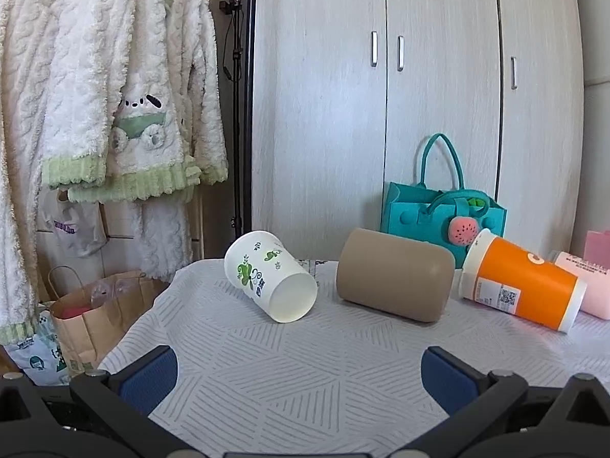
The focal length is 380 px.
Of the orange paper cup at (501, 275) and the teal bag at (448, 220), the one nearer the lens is the orange paper cup.
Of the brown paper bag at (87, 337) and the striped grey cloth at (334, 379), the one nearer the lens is the striped grey cloth.
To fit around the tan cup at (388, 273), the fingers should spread 7.2 centimetres.
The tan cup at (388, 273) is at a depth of 34.7 centimetres.
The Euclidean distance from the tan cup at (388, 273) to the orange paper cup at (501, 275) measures 12.7 centimetres.
